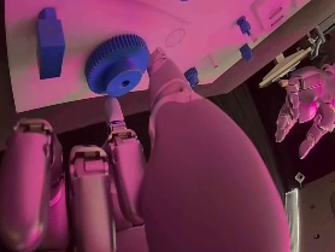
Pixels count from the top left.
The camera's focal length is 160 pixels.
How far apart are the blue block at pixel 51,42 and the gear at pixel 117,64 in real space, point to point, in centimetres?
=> 6.3 centimetres
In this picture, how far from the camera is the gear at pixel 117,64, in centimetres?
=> 11.9 centimetres
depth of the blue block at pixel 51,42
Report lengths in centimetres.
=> 6.0 centimetres
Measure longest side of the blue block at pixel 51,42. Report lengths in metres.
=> 0.030 metres
